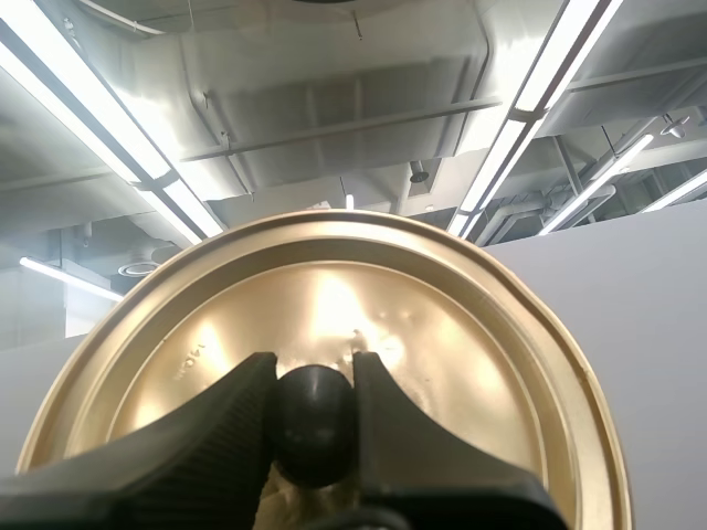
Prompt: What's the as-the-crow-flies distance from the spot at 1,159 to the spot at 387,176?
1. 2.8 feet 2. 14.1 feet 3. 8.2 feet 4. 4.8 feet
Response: 3.

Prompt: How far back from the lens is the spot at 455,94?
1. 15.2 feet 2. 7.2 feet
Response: 2.

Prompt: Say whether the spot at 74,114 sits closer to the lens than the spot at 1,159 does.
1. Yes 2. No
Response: 1.

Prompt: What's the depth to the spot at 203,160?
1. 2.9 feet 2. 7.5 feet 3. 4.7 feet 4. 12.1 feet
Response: 2.

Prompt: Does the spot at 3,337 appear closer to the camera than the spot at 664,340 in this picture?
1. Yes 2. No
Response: 2.

